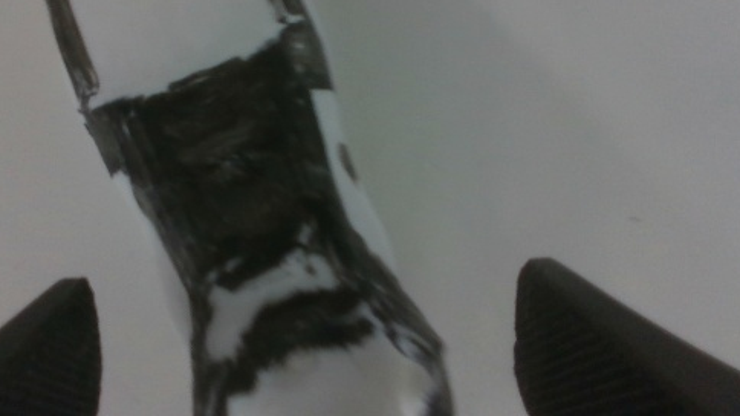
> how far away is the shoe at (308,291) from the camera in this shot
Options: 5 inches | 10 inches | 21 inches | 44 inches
5 inches
